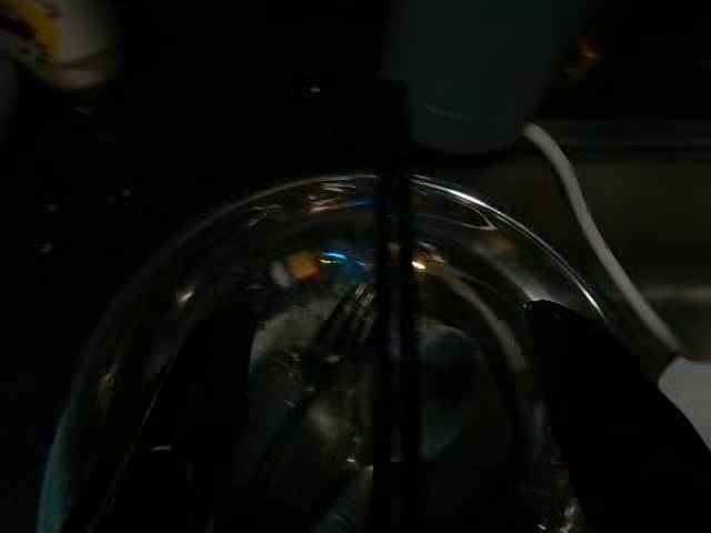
Is the spot at column 67, row 422 or the spot at column 242, row 267 the nearer one?
1) the spot at column 242, row 267
2) the spot at column 67, row 422
=> 2)
Range to the spot at column 191, row 391?
1) 365 mm
2) 215 mm
3) 127 mm
4) 74 mm
=> 4)
Say the depth of the spot at column 160, row 347.
1) 321 mm
2) 158 mm
3) 77 mm
4) 654 mm
=> 2)
what depth is the spot at column 336, row 204 at
1) 185 mm
2) 337 mm
=> 1)
How far from the camera would you say the spot at column 456, row 57 is?
1) 522 mm
2) 1127 mm
3) 242 mm
=> 3)
How far would I have to move to get from the spot at column 336, row 204 to the spot at column 147, row 360 in a straight line?
1) 159 mm
2) 282 mm
3) 90 mm
=> 3)
how far away is the spot at column 147, row 360 from the camera in this shot
1) 153 mm
2) 214 mm
3) 109 mm
=> 1)
distance the spot at column 242, row 267 and the spot at column 191, row 391
1) 36 mm
2) 110 mm
3) 63 mm
=> 2)
